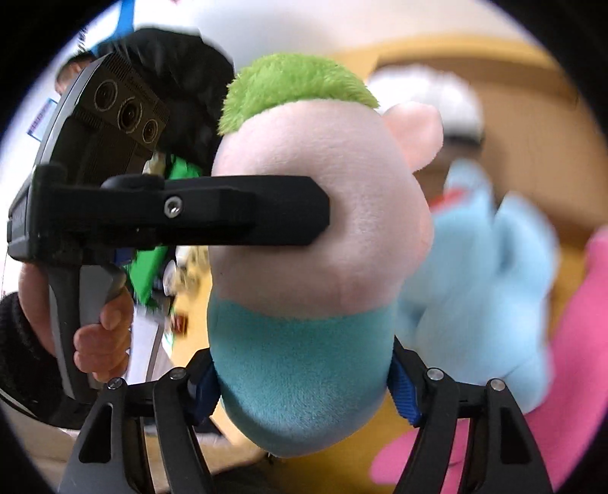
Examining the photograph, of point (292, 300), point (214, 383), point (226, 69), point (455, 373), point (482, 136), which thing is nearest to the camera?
point (292, 300)

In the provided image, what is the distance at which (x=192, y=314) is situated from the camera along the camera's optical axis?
1.655 ft

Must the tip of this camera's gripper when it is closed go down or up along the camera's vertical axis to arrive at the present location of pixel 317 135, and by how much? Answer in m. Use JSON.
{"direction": "up", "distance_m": 0.069}

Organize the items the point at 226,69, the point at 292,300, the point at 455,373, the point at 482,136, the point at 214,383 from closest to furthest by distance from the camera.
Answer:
the point at 292,300, the point at 214,383, the point at 455,373, the point at 482,136, the point at 226,69

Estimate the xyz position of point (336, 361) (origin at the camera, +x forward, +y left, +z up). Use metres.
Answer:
(0.071, -0.010, -0.032)

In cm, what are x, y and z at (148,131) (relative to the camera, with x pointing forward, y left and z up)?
(9.6, 8.9, 7.4)

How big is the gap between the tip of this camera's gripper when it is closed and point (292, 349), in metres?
0.061

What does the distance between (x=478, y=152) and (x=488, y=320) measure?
18.4 cm

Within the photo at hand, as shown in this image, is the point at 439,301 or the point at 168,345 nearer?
the point at 439,301

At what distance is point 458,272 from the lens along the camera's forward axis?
0.155 metres

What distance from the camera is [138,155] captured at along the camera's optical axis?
9.5cm

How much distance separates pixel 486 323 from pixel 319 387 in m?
0.142

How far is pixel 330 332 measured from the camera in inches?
2.68

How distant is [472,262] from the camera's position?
0.479 feet

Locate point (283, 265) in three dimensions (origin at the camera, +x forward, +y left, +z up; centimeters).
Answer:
(6.1, 0.5, -0.1)

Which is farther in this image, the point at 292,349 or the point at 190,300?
the point at 190,300

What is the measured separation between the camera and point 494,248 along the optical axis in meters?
0.133

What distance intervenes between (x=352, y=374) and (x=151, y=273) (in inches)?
36.10

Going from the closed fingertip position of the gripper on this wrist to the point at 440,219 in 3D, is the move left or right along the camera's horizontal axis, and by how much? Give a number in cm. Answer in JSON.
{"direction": "right", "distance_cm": 11.3}

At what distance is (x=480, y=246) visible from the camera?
141mm

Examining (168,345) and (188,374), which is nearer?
(188,374)

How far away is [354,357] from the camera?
7.2cm

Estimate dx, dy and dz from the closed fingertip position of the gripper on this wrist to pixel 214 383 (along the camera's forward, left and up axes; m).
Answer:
(-0.044, 0.039, -0.016)

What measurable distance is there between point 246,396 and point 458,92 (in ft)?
1.081

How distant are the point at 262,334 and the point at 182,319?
544 mm

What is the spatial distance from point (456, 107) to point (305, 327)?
10.66 inches

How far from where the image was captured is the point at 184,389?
70 millimetres
